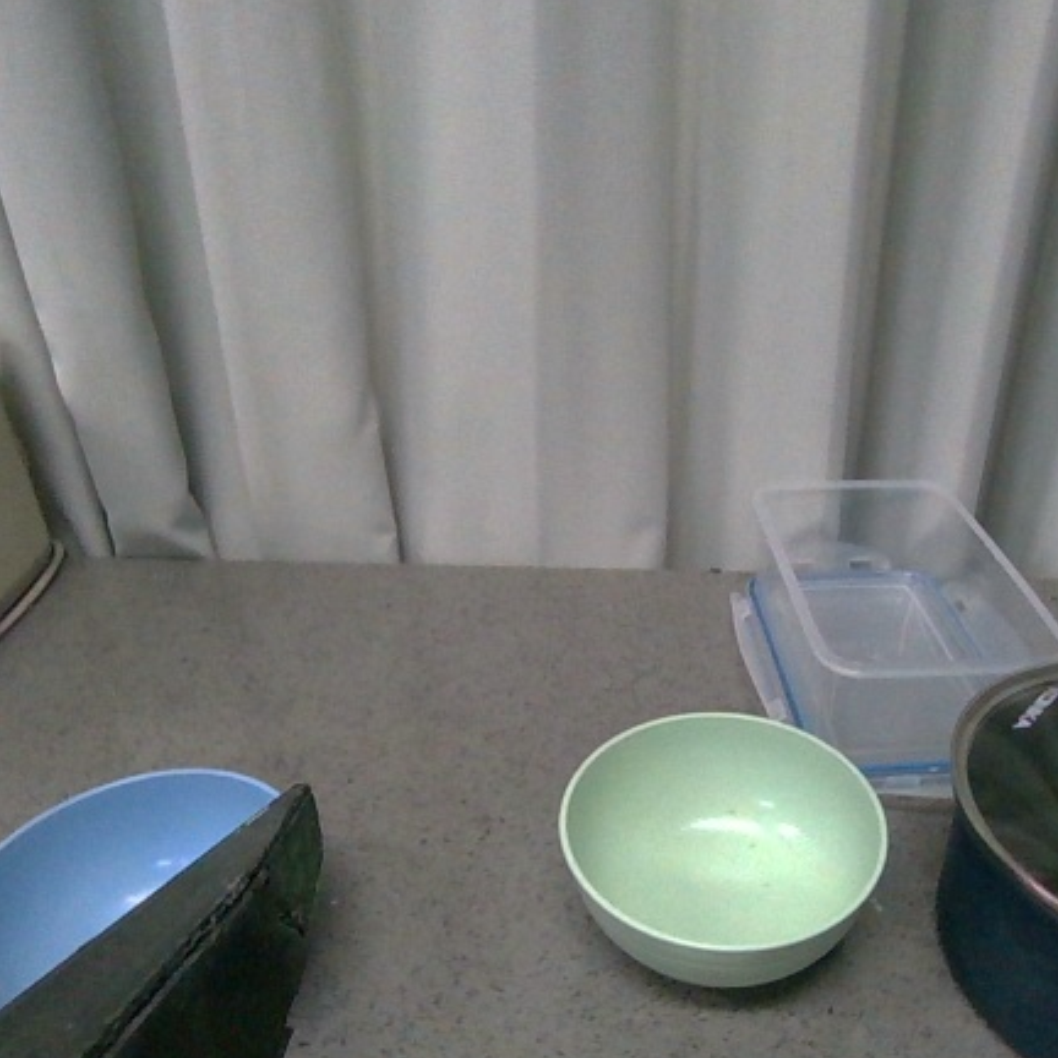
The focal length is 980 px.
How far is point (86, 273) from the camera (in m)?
0.574
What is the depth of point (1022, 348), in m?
0.654
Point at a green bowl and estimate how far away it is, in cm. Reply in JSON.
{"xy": [723, 833], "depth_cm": 45.6}
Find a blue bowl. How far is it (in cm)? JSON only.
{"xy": [64, 877], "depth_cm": 40.7}
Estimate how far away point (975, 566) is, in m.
0.601
